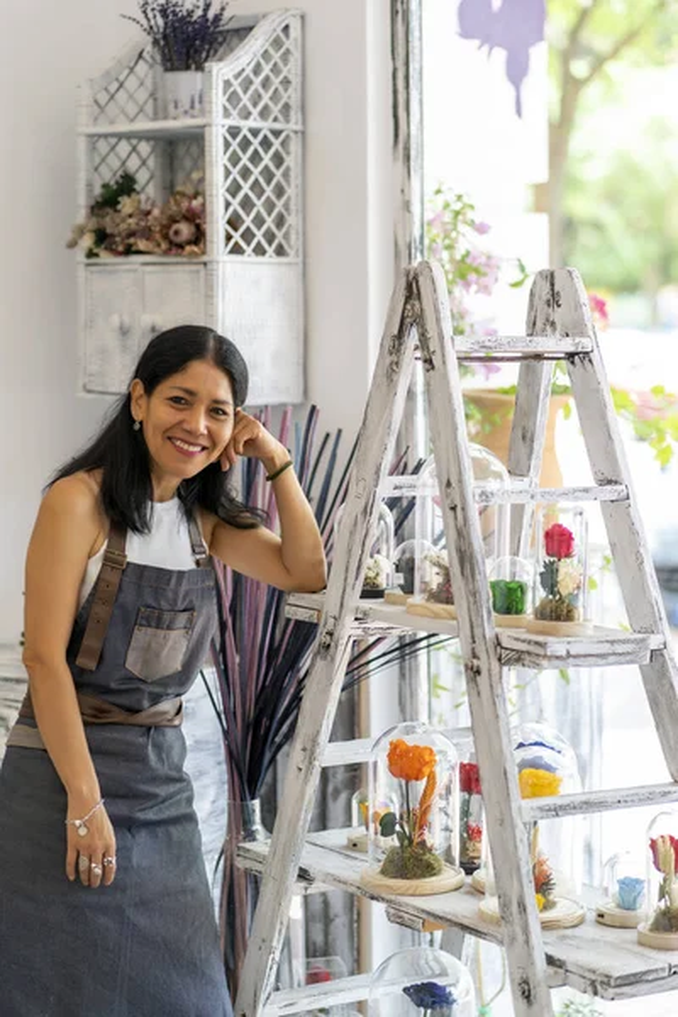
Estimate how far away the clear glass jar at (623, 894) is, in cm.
330.3
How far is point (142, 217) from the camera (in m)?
5.227
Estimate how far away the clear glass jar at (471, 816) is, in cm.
367.4
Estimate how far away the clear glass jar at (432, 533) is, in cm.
363.7
